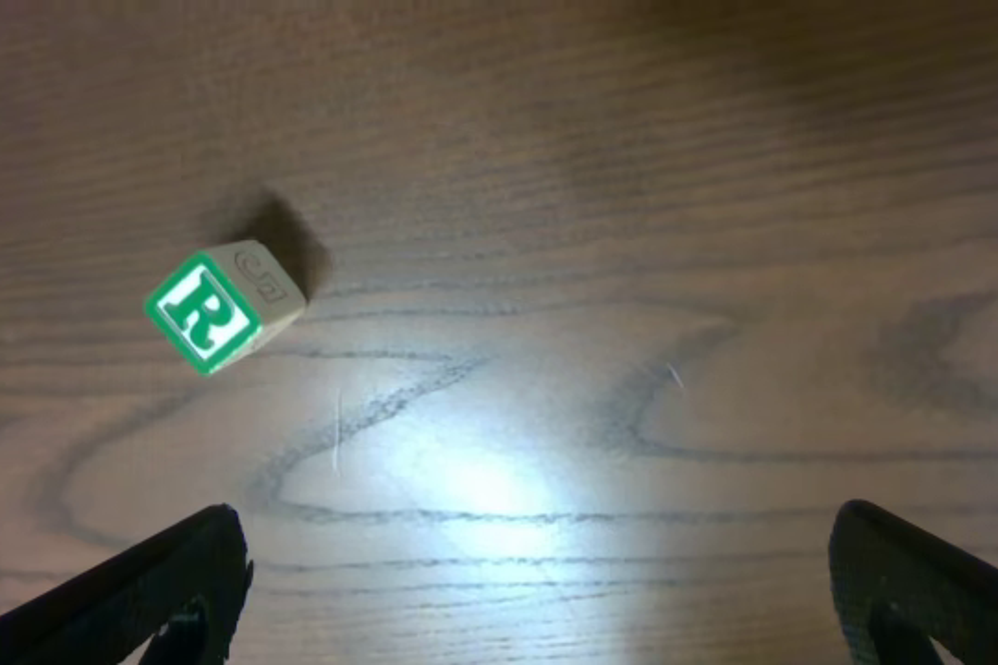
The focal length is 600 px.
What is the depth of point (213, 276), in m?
0.179
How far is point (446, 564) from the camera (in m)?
0.230
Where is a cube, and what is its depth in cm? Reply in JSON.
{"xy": [228, 302], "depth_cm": 18.0}
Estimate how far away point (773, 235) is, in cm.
18.7
